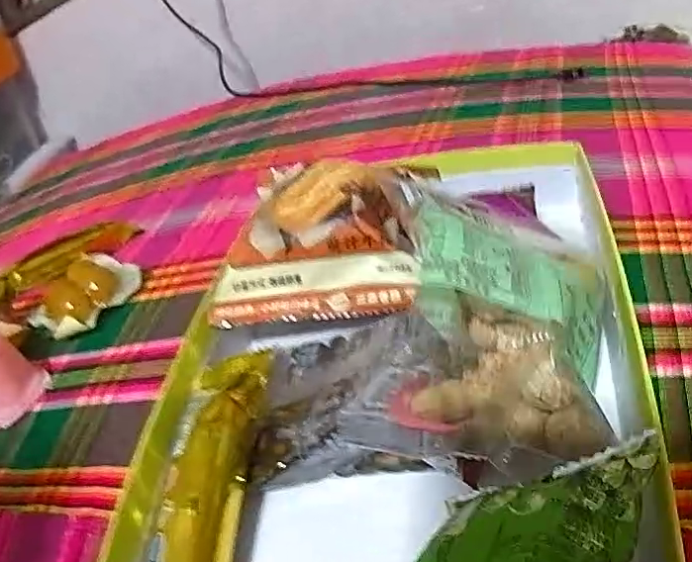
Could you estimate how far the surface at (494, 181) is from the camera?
It's 28.2 centimeters away.
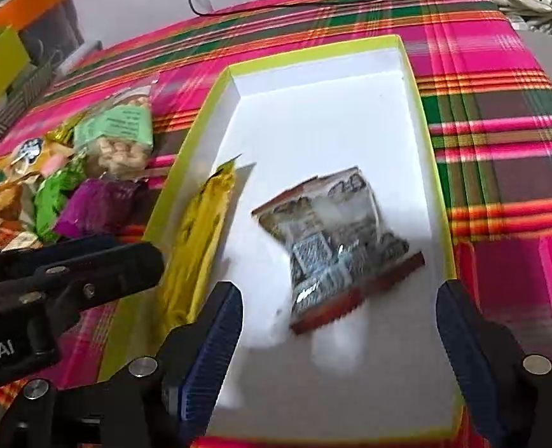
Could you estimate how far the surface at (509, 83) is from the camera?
It's 24.6 centimeters away.
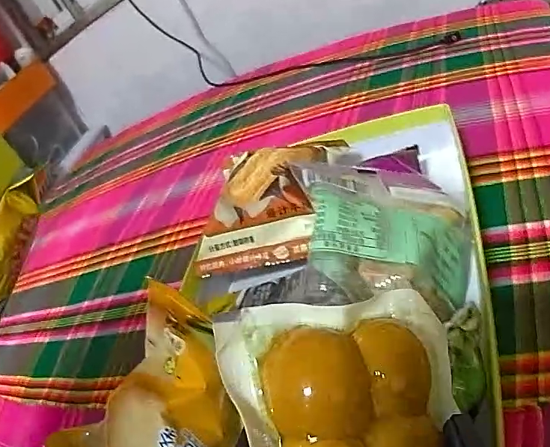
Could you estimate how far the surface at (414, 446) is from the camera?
It's 9.2 centimeters away.
